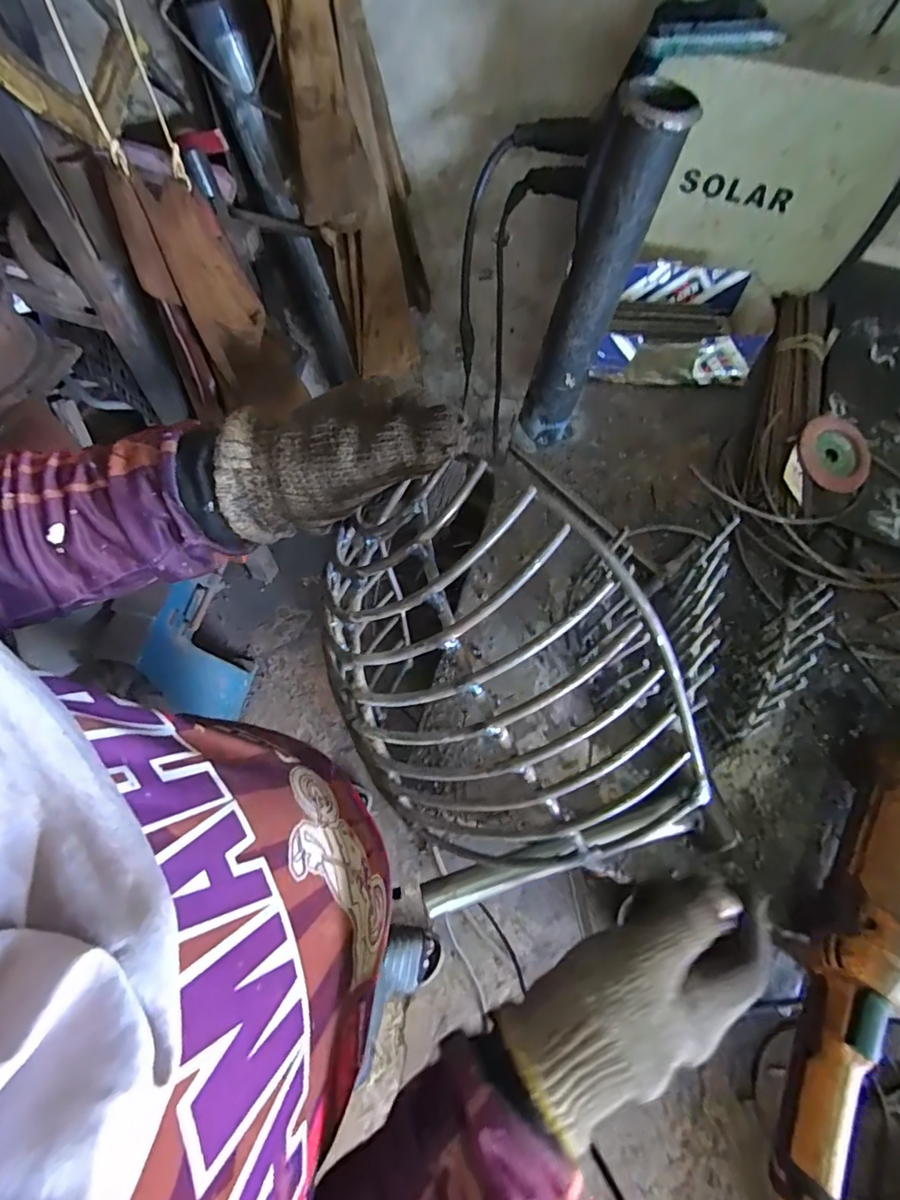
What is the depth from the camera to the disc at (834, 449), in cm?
57.5
